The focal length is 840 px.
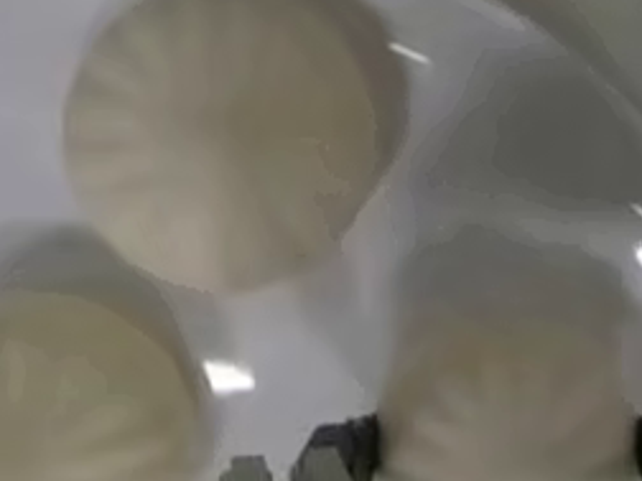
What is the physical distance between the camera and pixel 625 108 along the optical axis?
22.2 centimetres

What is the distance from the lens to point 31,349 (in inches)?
9.22

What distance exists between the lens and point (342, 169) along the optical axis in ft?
0.732

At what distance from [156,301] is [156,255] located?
0.81 inches

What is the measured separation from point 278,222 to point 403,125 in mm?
45

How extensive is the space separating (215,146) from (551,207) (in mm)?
94

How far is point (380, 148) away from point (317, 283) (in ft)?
0.140

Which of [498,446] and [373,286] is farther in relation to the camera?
[373,286]

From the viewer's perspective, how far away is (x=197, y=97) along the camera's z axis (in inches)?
8.64

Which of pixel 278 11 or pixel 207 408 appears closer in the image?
pixel 278 11

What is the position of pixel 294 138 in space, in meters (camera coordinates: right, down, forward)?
(-0.006, -0.026, 0.220)

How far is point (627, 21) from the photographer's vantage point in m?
0.240

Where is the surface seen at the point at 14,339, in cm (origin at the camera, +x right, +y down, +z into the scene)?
(-7.9, 2.6, 23.5)

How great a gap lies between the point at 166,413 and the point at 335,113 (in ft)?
0.306

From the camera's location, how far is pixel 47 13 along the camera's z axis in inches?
8.89

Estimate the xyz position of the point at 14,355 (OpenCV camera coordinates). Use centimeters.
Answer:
(-7.8, 3.0, 23.3)

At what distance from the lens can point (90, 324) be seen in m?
0.239

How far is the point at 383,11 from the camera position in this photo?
224 mm

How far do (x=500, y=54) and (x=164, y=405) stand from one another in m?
0.132

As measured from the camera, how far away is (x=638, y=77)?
0.790ft
